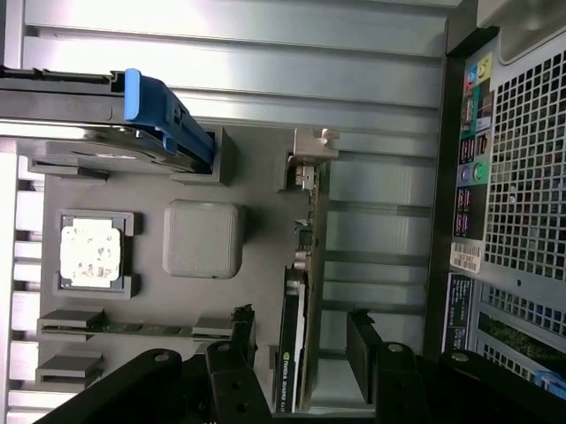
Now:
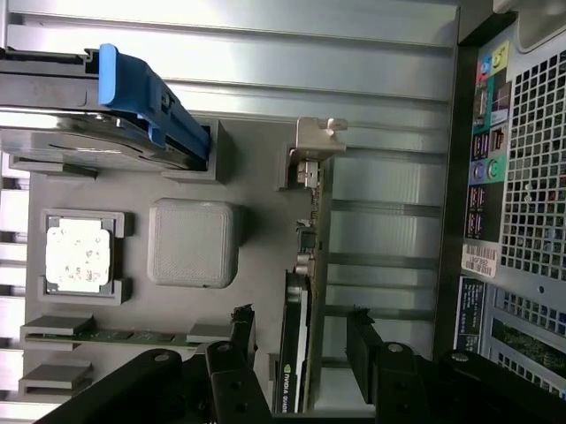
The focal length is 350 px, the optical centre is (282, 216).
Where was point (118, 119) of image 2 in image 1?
[138, 131]
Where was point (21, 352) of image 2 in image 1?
[36, 343]
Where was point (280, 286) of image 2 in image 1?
[280, 281]
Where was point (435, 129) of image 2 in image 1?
[425, 134]
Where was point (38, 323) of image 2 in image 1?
[53, 316]
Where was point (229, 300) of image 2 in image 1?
[233, 293]
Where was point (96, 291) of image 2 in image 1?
[107, 286]
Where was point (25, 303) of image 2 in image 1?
[40, 298]
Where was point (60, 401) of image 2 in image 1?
[74, 389]
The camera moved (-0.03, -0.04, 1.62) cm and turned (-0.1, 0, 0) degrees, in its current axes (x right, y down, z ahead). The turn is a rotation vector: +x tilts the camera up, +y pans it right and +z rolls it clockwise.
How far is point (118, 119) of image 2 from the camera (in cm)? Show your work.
Match in image 1: (138, 131)
Lens distortion: small
With the camera's turn undone = (138, 131) rotated by (0.1, 0, 0) degrees = (138, 130)
Shift in x = 138 − 118 = 20 px
Pixels from centre = 138 − 282 = -144 px
Depth = (focal length × move right − pixels from centre × move ahead) ÷ shift = (350 × (-0.03) − (-144) × 1.62) ÷ 20 = (-10.5 − (-233.28)) ÷ 20 = 222.78 ÷ 20 = 11.1 cm
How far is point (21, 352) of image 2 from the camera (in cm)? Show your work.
Match in image 1: (36, 343)
Lens distortion: small
With the camera's turn undone = (36, 343) rotated by (0.1, 0, 0) degrees = (36, 342)
Shift in x = 36 − 21 = 15 px
Pixels from centre = 36 − 282 = -246 px
Depth = (focal length × move right − pixels from centre × move ahead) ÷ shift = (350 × (-0.03) − (-246) × 1.62) ÷ 15 = (-10.5 − (-398.52)) ÷ 15 = 388.02 ÷ 15 = 25.9 cm
